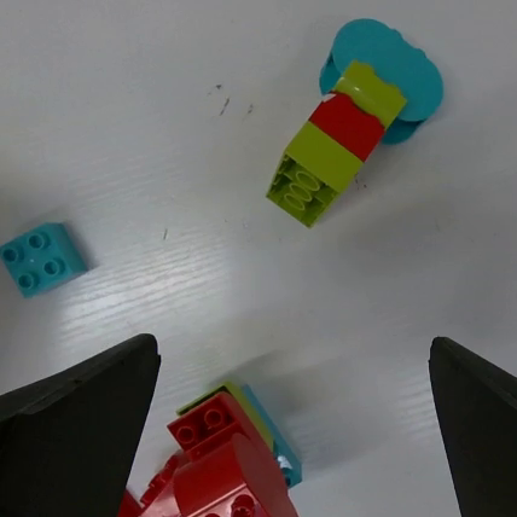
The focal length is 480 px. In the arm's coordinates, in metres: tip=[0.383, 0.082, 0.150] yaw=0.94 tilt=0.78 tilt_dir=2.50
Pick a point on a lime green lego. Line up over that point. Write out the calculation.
Lime green lego: pixel (381, 99)
Going straight down, the gripper lands at: (298, 298)
Offset right in the picture ≈ 0.039 m
Offset up in the picture ≈ 0.099 m
Picture right, in the arm's axes = (cos(yaw), sin(yaw)) = (cos(0.94), sin(0.94)) = (0.590, 0.808)
Picture up, in the arm's axes = (-sin(yaw), cos(yaw)) = (-0.808, 0.590)
Move = offset right × picture right + offset up × picture up = 0.039 × (0.590, 0.808) + 0.099 × (-0.808, 0.590) = (-0.057, 0.090) m
Target = tip + move = (0.383, 0.082) + (-0.057, 0.090) = (0.326, 0.172) m
Distance to move = √((-0.057)² + 0.090²) = 0.107 m
Already lined up (within 0.02 m)? 0.107 ≥ 0.02, so no
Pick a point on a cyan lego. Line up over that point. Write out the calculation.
Cyan lego: pixel (42, 259)
Going straight down, the gripper lands at: (298, 298)
Offset right in the picture ≈ -0.139 m
Offset up in the picture ≈ 0.024 m
Picture right, in the arm's axes = (cos(yaw), sin(yaw)) = (cos(0.94), sin(0.94)) = (0.590, 0.808)
Picture up, in the arm's axes = (-sin(yaw), cos(yaw)) = (-0.808, 0.590)
Move = offset right × picture right + offset up × picture up = -0.139 × (0.590, 0.808) + 0.024 × (-0.808, 0.590) = (-0.101, -0.098) m
Target = tip + move = (0.383, 0.082) + (-0.101, -0.098) = (0.282, -0.016) m
Distance to move = √((-0.101)² + (-0.098)²) = 0.141 m
Already lined up (within 0.02 m)? 0.141 ≥ 0.02, so no
